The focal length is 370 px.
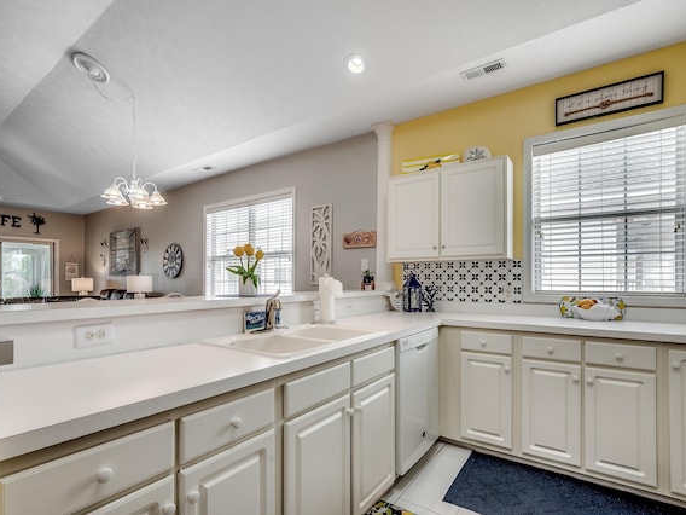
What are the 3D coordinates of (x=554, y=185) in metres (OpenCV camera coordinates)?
(1.61, -0.55, 2.87)

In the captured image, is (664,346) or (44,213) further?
(44,213)

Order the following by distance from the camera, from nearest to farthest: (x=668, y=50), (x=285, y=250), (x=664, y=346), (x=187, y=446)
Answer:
(x=187, y=446) → (x=664, y=346) → (x=668, y=50) → (x=285, y=250)

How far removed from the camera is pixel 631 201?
2.59 meters

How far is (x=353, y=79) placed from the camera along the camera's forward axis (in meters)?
2.81

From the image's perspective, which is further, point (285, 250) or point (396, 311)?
point (285, 250)

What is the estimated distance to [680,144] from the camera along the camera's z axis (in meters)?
2.44

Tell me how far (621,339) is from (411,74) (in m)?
2.13

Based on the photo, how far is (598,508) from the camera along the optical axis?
1989 mm

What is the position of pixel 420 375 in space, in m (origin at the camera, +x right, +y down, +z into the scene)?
(0.49, 0.74, 2.34)

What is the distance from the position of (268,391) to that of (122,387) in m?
0.46

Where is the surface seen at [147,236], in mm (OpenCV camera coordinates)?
(-3523, -380, 6539)

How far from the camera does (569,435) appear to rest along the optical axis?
7.24 feet

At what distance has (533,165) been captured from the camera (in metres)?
2.93

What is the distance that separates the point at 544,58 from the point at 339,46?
1.39 m

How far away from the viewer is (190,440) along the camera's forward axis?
1026 mm

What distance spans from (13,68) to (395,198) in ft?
13.9

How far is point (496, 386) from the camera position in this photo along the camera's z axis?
2.43 meters

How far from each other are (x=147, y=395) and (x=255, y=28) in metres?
2.57

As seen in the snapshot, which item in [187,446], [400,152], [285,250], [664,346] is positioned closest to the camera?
[187,446]

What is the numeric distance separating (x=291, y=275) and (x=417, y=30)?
2.85 metres

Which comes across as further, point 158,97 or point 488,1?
point 158,97

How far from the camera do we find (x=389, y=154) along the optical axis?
3562mm
